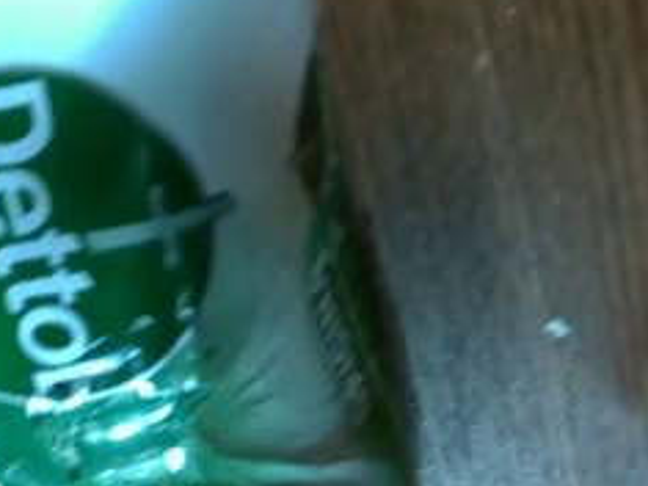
The spot at pixel (x=293, y=365) from the spot at pixel (x=26, y=252), distance?
A. 1 inch B. 2 inches
A.
Tell me the distance between the spot at pixel (x=97, y=255) and the spot at pixel (x=346, y=346). A rough figure will do.
1 inch
Tell me which of the spot at pixel (x=348, y=227) and the spot at pixel (x=26, y=252) sits nearer to the lens.
A. the spot at pixel (x=348, y=227) B. the spot at pixel (x=26, y=252)
B.
I'd like the distance from the camera to the spot at pixel (x=97, y=255).
A. 2 inches B. 6 inches C. 3 inches D. 4 inches
C.
Work out how far the spot at pixel (x=122, y=374) is from the camera's viewpoint.
A. 4 inches B. 6 inches C. 3 inches D. 2 inches
C.
How long would a straight line from the spot at pixel (x=150, y=371) to the spot at pixel (x=348, y=227) be?
A. 2 inches B. 1 inch
B.
What depth does the camera see the spot at pixel (x=293, y=365) at? A rough figure will do.
3 inches
camera to the spot at pixel (x=346, y=346) distance pls
A. 2 inches B. 7 inches C. 1 inch D. 3 inches
D.
